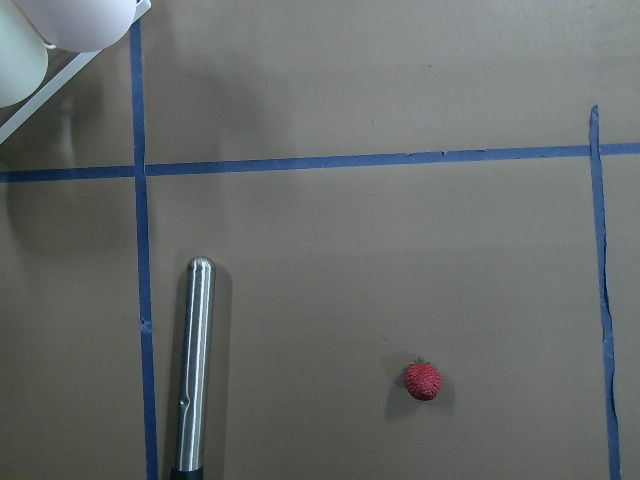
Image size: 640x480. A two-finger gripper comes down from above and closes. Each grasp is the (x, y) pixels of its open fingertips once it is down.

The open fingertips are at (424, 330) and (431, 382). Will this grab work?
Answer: No

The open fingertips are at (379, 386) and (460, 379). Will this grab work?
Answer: Yes

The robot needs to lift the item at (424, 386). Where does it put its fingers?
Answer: [[397, 398], [443, 358]]

